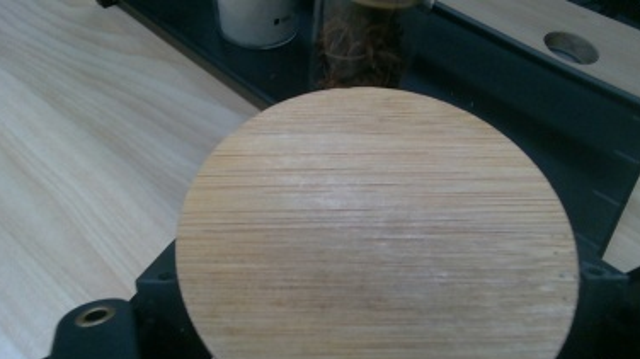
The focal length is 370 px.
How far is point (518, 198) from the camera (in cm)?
6.1
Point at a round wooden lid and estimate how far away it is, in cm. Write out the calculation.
Location: (378, 259)
Endpoints: (177, 248), (574, 248)
Size in pixels = 574 − 177 = 397 px
True size ≈ 6.1 cm
Distance from the camera = focal length × true size / size in pixels = 370 × 6.1 / 397 = 5.7 cm
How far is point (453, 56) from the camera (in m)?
0.286
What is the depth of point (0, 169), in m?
0.205
